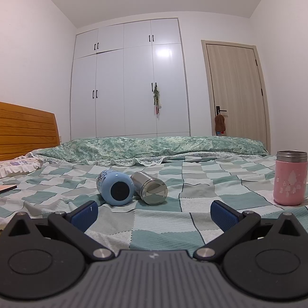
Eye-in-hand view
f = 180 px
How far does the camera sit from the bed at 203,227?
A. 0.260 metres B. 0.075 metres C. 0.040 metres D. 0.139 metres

A

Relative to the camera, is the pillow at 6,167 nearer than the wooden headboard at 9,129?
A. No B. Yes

B

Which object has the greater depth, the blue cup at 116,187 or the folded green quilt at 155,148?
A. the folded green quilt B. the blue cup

A

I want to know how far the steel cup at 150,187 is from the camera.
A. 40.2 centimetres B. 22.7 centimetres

A

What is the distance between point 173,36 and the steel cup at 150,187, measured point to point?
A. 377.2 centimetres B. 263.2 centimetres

B

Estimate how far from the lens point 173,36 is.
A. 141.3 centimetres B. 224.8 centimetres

B

